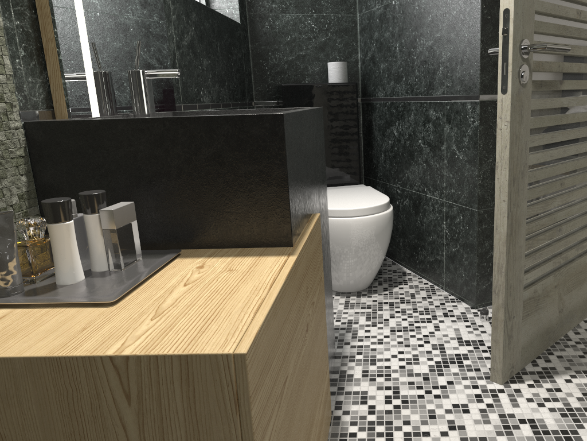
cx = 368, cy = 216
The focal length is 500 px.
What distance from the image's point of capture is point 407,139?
9.84ft

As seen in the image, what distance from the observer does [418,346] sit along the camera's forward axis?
2227mm

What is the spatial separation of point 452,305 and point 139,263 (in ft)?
6.01

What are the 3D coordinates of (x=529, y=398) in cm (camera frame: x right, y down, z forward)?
(59, 66, 182)

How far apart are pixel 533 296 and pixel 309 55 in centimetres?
222

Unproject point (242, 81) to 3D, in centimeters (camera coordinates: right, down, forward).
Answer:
(-77, -82, 306)

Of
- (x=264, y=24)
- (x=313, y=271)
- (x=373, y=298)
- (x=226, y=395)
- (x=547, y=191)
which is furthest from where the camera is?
(x=264, y=24)

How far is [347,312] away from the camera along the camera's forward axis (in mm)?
2607

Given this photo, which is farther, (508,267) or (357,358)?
(357,358)

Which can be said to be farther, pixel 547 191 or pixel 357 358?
pixel 357 358

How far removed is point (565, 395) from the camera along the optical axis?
1.83m

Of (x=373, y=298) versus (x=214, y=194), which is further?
(x=373, y=298)

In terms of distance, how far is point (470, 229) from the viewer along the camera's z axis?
8.33 ft

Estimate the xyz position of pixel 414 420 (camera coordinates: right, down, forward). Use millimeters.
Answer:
(156, 698, 1719)

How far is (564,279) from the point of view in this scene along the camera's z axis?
7.21 feet

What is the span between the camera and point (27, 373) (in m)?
0.74

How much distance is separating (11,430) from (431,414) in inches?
51.1

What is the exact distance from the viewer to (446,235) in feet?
9.02

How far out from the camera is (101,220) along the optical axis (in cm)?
106

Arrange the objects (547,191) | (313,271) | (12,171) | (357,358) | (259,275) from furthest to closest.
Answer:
(357,358)
(547,191)
(313,271)
(12,171)
(259,275)

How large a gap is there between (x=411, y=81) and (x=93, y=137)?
6.56 ft

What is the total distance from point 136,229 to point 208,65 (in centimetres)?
410

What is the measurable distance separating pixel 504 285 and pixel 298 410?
3.16ft
